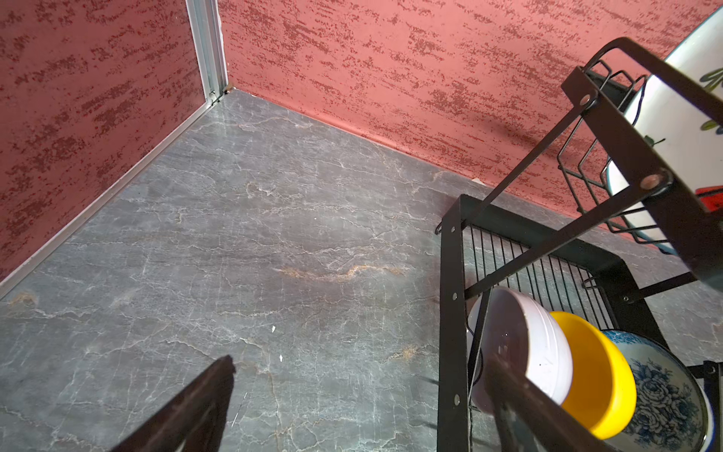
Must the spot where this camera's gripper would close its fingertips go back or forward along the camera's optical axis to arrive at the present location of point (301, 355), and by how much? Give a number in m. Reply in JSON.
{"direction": "forward", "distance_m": 0.173}

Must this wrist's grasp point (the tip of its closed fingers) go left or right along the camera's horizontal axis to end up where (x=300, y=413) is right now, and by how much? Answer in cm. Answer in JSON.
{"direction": "left", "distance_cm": 5.4}

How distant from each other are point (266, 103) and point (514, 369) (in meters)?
0.530

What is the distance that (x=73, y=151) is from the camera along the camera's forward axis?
30.4 cm

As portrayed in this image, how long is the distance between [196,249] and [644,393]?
518 mm

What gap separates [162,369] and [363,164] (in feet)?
1.222

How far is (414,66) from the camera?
1.386 feet

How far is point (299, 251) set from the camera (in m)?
0.332

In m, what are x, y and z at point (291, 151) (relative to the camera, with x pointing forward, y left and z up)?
(0.433, 0.115, 0.116)

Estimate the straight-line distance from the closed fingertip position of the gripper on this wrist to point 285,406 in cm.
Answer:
19.5

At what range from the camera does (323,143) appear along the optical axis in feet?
1.531

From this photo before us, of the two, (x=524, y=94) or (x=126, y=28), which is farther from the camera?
(x=524, y=94)

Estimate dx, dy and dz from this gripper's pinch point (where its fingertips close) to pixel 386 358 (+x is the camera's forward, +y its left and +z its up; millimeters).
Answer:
(193, -32, -90)

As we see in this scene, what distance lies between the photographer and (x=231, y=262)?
301 mm

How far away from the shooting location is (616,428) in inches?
8.30

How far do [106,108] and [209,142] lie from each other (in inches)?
4.59

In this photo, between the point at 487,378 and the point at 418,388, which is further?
the point at 418,388

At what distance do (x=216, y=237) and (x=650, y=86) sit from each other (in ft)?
1.467

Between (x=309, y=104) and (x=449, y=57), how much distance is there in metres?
0.268

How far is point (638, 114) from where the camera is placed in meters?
0.214

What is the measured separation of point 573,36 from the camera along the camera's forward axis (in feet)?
1.156

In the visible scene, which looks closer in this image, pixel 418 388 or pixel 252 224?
pixel 418 388

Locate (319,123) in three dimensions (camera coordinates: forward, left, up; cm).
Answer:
(49.6, 7.6, 18.4)

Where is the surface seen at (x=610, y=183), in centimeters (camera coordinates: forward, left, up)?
(21.9, -21.8, 3.3)

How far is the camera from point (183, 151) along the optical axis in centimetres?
37.2

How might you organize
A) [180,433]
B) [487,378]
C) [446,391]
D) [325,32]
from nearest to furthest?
[180,433] → [487,378] → [446,391] → [325,32]

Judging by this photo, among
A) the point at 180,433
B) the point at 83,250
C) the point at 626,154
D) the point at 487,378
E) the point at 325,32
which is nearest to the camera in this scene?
the point at 180,433
